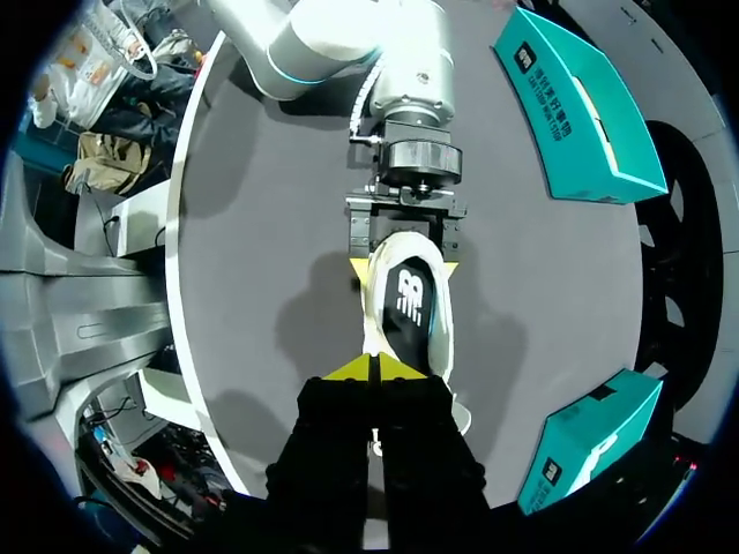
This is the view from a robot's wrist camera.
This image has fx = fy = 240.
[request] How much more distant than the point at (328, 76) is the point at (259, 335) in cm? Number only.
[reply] 8.5
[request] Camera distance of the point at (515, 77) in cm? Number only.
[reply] 30.6
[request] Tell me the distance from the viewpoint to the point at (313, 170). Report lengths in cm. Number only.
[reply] 31.3
